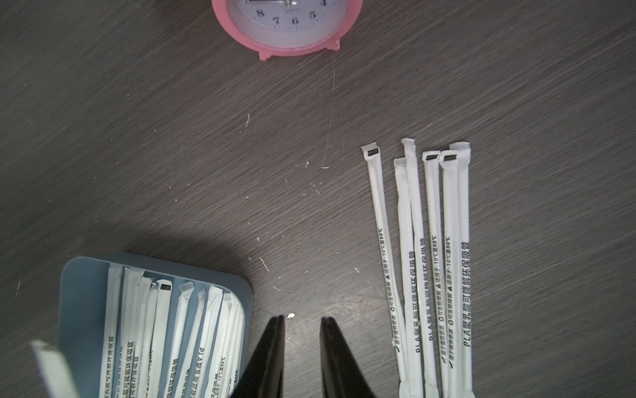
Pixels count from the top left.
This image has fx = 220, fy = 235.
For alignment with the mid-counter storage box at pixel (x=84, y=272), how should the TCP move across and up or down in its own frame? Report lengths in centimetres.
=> 22.7 centimetres to the left; 7.3 centimetres down
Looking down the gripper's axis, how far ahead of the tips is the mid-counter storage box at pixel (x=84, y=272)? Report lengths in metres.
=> 0.105 metres
